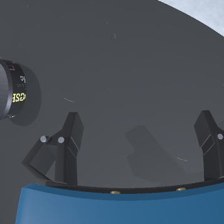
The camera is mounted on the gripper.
The Euclidean distance from the gripper fingertips to the can is 17.1 cm.
